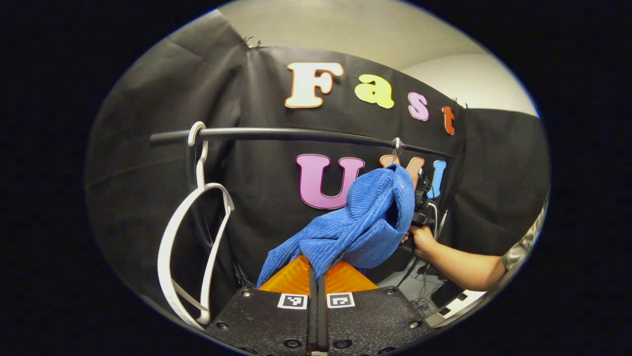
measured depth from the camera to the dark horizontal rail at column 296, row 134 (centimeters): 18.9
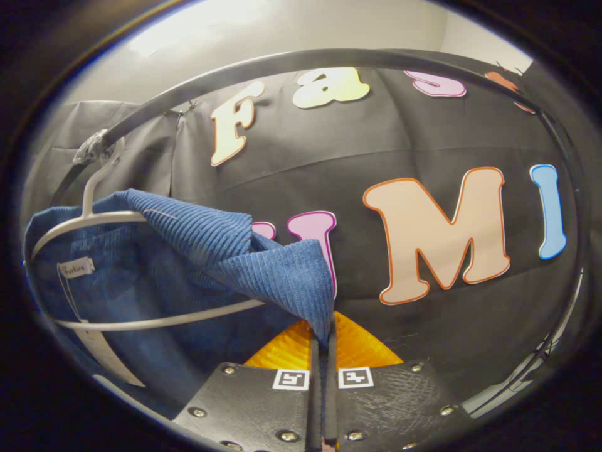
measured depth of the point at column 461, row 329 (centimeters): 30.2
